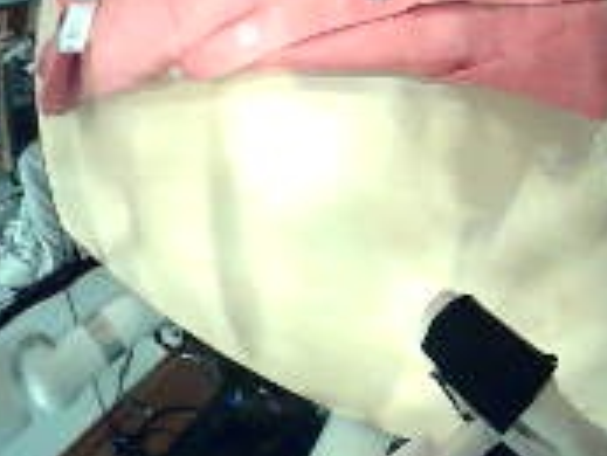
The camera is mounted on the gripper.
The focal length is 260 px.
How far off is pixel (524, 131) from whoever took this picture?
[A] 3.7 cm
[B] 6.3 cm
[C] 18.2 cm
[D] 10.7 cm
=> D
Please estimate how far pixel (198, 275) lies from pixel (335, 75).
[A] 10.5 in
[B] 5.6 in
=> A
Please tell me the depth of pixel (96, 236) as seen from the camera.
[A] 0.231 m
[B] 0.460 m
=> B
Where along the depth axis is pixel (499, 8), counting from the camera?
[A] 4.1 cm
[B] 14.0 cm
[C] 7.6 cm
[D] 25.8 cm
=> C
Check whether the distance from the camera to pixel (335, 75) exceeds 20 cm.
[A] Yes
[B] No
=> B
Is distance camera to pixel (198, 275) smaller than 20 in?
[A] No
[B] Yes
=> B
